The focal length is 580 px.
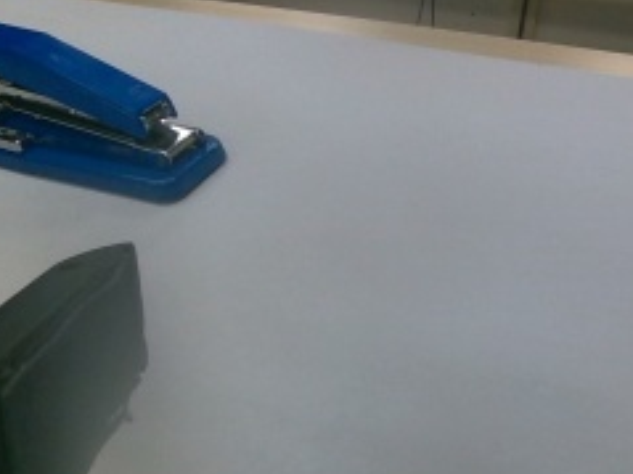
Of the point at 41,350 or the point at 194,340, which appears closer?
the point at 41,350

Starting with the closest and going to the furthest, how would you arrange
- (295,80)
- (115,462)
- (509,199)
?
1. (115,462)
2. (509,199)
3. (295,80)

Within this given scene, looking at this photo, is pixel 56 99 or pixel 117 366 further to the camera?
pixel 56 99

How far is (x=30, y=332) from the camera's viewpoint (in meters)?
0.067

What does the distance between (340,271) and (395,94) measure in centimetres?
16.3

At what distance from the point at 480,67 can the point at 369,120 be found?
0.347ft

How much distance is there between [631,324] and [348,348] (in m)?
0.099

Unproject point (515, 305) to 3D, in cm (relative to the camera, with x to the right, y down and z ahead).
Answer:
(7.2, 2.5, 20.3)

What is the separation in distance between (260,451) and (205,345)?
0.046 metres

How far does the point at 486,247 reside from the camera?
229 mm

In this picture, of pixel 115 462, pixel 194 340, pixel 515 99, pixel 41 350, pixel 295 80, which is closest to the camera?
pixel 41 350

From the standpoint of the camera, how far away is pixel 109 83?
0.267 m

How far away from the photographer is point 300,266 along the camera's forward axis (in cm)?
22.5

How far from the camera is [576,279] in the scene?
0.211 metres

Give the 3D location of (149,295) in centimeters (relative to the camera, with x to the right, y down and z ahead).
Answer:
(-6.1, 2.1, 21.6)

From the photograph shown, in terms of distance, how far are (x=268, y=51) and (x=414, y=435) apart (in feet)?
1.018

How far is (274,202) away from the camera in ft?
0.851

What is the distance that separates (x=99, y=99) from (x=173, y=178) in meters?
0.049

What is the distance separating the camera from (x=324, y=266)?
0.737ft

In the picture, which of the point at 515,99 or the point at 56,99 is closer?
the point at 56,99

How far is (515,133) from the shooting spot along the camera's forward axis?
0.990 feet

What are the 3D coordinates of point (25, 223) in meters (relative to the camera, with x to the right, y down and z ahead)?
(-0.125, -0.006, 0.255)

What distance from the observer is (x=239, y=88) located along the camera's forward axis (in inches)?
14.10
